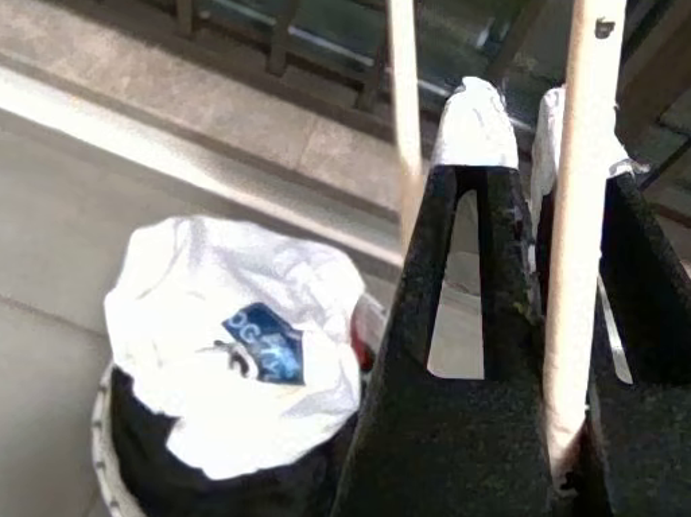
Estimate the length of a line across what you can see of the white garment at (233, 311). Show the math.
Physical size ≈ 26.5 cm
Edges: (227, 478), (237, 221)
Apparent size = √((237 - 227)² + (478 - 221)²) = 257 px
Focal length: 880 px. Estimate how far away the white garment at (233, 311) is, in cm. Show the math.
Depth = focal length × physical size / apparent size = 880 × 26.5 / 257 = 90.7 cm
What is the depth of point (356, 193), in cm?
112.8
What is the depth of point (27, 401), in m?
1.166
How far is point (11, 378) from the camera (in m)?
1.172
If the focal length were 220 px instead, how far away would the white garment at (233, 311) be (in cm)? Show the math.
Depth = focal length × physical size / apparent size = 220 × 26.5 / 257 = 22.7 cm
